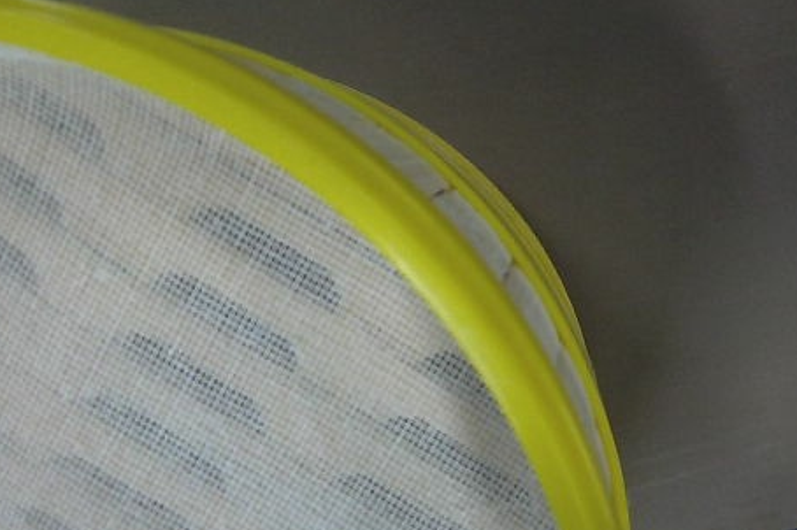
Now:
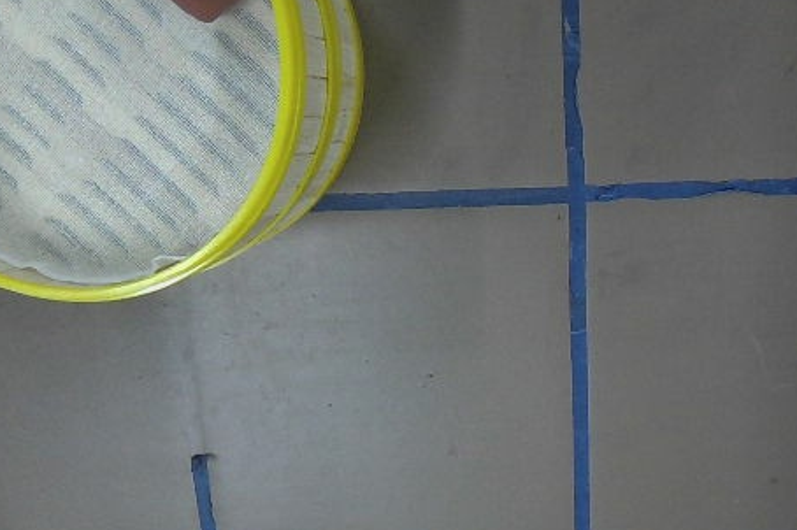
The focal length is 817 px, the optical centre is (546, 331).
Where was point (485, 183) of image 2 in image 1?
out of view
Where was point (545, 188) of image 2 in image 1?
out of view
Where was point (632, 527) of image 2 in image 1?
out of view
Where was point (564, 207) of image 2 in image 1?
out of view
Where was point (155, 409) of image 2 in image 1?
out of view
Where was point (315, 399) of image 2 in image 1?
out of view
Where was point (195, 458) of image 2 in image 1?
out of view
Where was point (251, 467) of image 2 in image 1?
out of view
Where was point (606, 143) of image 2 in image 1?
out of view
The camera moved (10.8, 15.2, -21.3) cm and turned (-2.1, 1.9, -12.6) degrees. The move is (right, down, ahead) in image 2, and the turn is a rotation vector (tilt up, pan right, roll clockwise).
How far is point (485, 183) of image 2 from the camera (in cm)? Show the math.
Match in image 1: out of view, so can't triangulate
Estimated depth ~ 47.8 cm
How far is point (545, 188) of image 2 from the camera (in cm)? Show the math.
Match in image 1: out of view, so can't triangulate
Estimated depth ~ 47.9 cm
